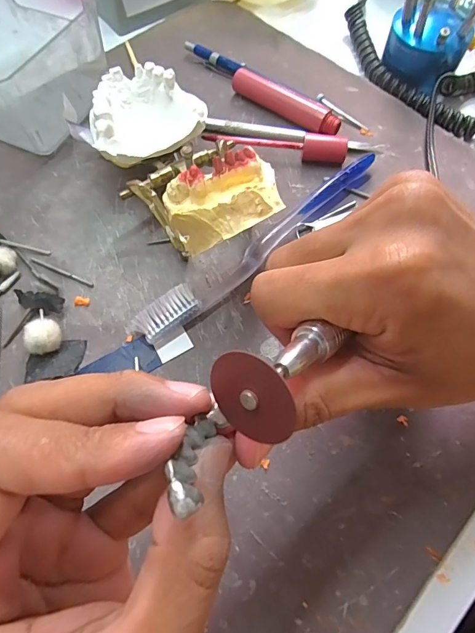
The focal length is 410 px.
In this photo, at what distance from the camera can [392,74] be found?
29.9cm

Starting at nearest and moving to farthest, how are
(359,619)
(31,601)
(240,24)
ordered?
(31,601) → (359,619) → (240,24)

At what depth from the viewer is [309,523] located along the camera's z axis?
0.194m

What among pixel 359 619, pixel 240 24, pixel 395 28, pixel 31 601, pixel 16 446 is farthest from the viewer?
pixel 240 24

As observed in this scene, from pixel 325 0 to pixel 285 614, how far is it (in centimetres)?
45.8

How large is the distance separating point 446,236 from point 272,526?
5.91 inches

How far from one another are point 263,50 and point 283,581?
36.9 cm

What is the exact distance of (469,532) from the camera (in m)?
0.194

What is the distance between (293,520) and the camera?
0.195m

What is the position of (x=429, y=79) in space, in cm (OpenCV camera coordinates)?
(14.7, -18.2, 30.0)

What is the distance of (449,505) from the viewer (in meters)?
0.196

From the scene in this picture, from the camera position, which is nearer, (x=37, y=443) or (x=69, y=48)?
(x=37, y=443)

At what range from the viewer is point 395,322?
0.115m

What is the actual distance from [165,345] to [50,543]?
119mm

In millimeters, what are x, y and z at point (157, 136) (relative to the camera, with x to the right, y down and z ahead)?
(-49, -110, 244)

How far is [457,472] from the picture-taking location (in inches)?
7.95

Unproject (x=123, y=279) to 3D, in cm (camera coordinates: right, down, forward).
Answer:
(-6.8, -2.2, 24.5)

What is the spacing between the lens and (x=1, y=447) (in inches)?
3.51

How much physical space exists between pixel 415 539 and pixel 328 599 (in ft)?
0.156

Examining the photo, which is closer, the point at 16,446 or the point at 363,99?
the point at 16,446

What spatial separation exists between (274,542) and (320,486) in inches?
1.29

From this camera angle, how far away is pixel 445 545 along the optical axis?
0.190 m
